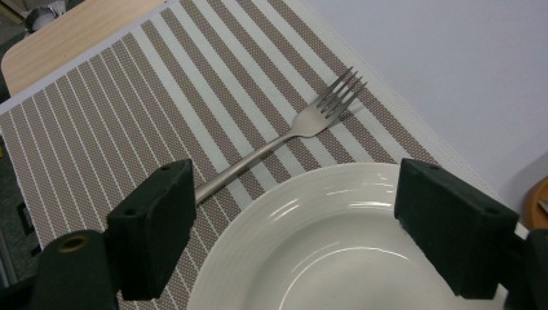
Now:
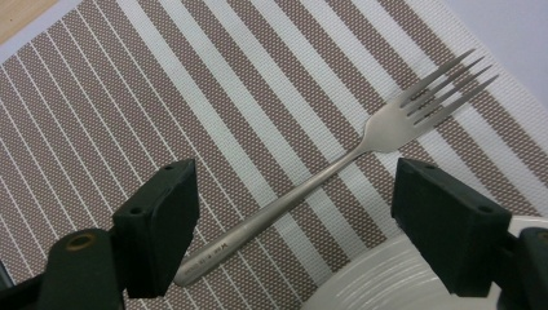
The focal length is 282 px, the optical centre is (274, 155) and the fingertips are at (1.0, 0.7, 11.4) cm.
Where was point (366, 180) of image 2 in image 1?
[293, 156]
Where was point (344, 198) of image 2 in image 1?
[277, 168]
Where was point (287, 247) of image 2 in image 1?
[235, 202]
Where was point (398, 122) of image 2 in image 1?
[315, 116]
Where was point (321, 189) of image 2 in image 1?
[262, 161]
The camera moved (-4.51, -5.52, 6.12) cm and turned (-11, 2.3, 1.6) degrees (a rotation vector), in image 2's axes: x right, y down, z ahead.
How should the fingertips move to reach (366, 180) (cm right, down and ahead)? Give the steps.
Same point in image 1: (293, 156)
Lens distortion: small
Without the rotation = (293, 156) rotated by (11, -2.3, -1.6) degrees = (281, 101)
Parallax in x = 281 - 366 = -85 px
Pixels from centre = 281 - 274 = 7 px
Depth = (focal length * move right - pixels from centre * move ahead) / parallax = (282 * (-4.51) - 7 * 6.12) / (-85) = (-1271.82 - 42.84) / (-85) = -1314.66 / (-85) = 15.5 cm
Right of the camera = (x - centre x) * depth / focal length = (366 - 274) * 15.5 / 282 = 5.1 cm
Down from the camera = (y - centre y) * depth / focal length = (180 - 155) * 15.5 / 282 = 1.4 cm
From the fingertips = (right, down, depth) - fingertips = (5.1, 1.4, 15.5) - (1.0, 0.7, 11.4) = (4.1, 0.7, 4.1) cm
Between the fingers? no
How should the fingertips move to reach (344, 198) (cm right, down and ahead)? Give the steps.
Same point in image 1: (277, 168)
Lens distortion: small
Without the rotation = (277, 168) rotated by (11, -2.3, -1.6) degrees = (265, 114)
Parallax in y = 114 - 198 = -84 px
Pixels from centre = 114 - 155 = -41 px
Depth = (focal length * move down - pixels from centre * move ahead) / parallax = (282 * (-5.52) - (-41) * 6.12) / (-84) = (-1556.64 - (-250.92)) / (-84) = -1305.72 / (-84) = 15.5 cm
Right of the camera = (x - centre x) * depth / focal length = (344 - 274) * 15.5 / 282 = 3.8 cm
Down from the camera = (y - centre y) * depth / focal length = (198 - 155) * 15.5 / 282 = 2.4 cm
From the fingertips = (right, down, depth) - fingertips = (3.8, 2.4, 15.5) - (1.0, 0.7, 11.4) = (2.8, 1.7, 4.1) cm
Between the fingers? no
